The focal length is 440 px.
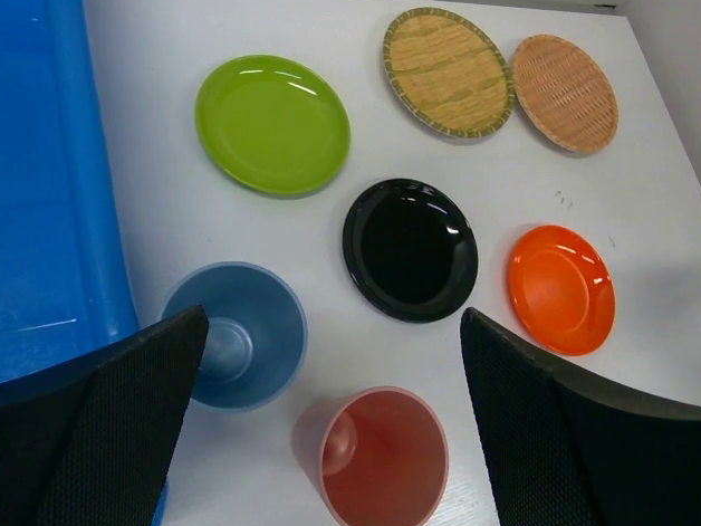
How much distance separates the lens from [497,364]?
0.359 feet

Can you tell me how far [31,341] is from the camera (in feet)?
1.047

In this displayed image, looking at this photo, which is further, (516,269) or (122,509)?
(516,269)

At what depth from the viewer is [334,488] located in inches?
13.15

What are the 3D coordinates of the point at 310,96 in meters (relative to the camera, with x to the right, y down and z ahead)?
(-0.041, -0.173, 0.455)

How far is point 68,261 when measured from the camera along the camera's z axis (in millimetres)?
341

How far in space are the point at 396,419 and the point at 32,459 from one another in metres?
0.274

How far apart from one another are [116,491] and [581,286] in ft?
1.767

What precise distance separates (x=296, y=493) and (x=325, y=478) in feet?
0.085

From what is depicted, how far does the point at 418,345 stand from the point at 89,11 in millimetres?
443

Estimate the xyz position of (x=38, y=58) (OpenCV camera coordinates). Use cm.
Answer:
(-26.9, -17.6, 37.3)

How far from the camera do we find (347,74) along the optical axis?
0.490 metres

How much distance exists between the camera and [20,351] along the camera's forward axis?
0.315 meters

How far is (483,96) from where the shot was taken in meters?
0.540

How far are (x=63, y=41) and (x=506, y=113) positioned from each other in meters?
0.456

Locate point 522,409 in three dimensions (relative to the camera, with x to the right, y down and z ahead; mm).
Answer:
(37, 31, 93)

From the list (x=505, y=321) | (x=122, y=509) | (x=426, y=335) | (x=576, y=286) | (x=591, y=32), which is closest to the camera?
(x=122, y=509)

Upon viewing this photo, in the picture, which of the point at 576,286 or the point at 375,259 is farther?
the point at 576,286

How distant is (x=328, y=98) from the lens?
456 mm

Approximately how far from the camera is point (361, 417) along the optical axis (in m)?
0.364

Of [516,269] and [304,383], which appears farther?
[516,269]

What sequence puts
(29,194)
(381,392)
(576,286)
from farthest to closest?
1. (576,286)
2. (29,194)
3. (381,392)

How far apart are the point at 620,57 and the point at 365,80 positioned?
466 millimetres
